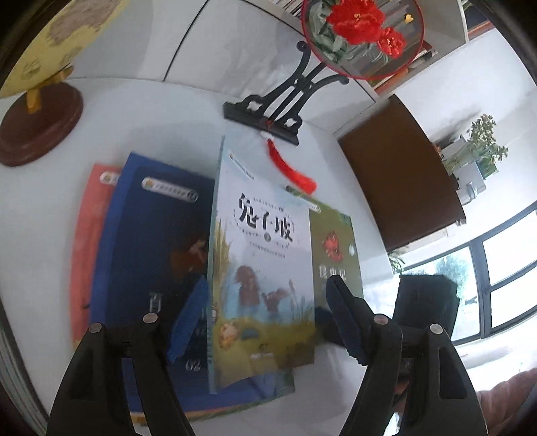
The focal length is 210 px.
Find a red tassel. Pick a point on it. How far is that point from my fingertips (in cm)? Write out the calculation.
Where the fingertips would meet: at (265, 277), depth: about 13.1 cm
Red tassel: at (289, 168), depth: about 32.4 cm
Ahead = object depth - fingertip depth = 32.4 - 13.1 = 19.3 cm
Right of the fingertips: about 3.7 cm
Down from the fingertips: about -12.4 cm
Distance = sqrt(ahead^2 + right^2 + down^2) = sqrt(19.3^2 + 3.7^2 + (-12.4)^2) = 23.2 cm
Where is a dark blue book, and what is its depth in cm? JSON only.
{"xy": [158, 235], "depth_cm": 15.6}
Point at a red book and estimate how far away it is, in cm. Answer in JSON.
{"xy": [91, 228], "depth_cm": 12.3}
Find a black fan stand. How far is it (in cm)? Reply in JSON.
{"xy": [269, 114], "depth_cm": 33.8}
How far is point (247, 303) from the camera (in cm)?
17.4
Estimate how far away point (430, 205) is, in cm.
38.9
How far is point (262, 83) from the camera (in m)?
0.324
